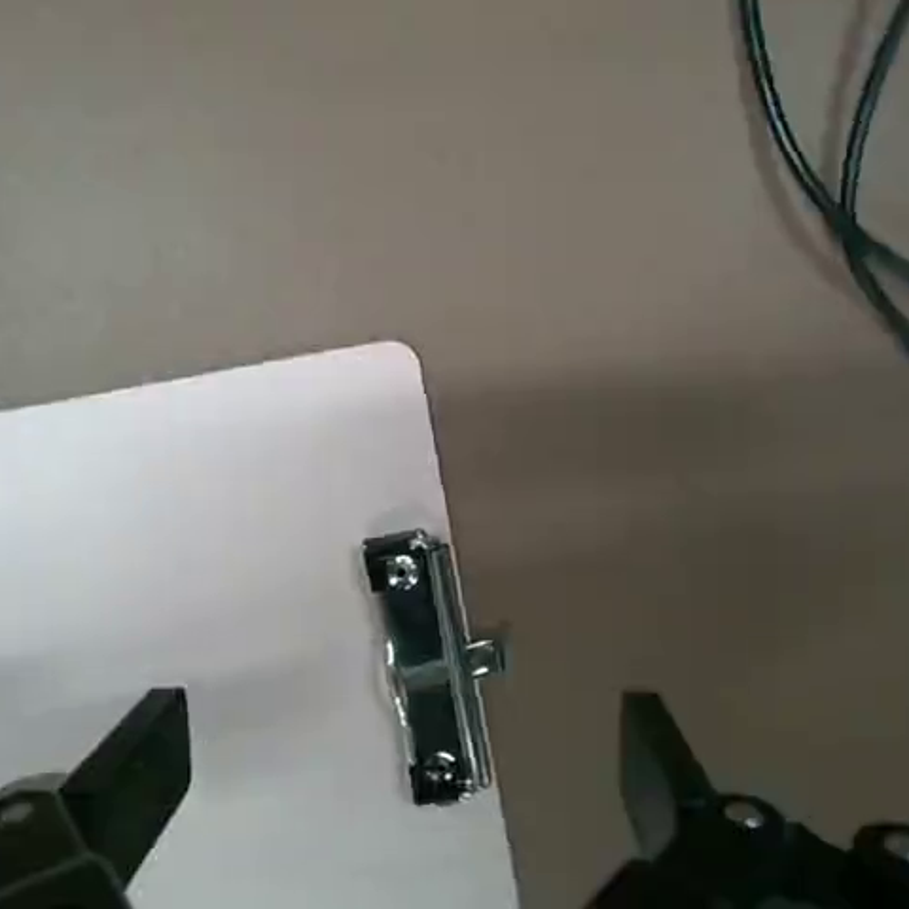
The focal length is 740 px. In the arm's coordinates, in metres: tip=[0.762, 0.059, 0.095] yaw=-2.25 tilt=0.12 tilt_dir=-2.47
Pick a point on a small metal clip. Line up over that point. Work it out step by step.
Small metal clip: pixel (434, 661)
Where the gripper would land: (395, 579)
Offset right in the image ≈ 0.012 m
Offset up in the image ≈ -0.030 m
Image right, in the arm's axes = (cos(yaw), sin(yaw)) = (cos(-2.25), sin(-2.25)) = (-0.628, -0.778)
Image up, in the arm's axes = (-sin(yaw), cos(yaw)) = (0.778, -0.628)
Move = offset right × image right + offset up × image up = 0.012 × (-0.628, -0.778) + (-0.030) × (0.778, -0.628) = (-0.031, 0.010) m
Goal = tip + move = (0.762, 0.059) + (-0.031, 0.010) = (0.731, 0.069) m
Distance to move = √((-0.031)² + 0.010²) = 0.033 m
Lined up already (within 0.02 m)? 0.033 ≥ 0.02, so no
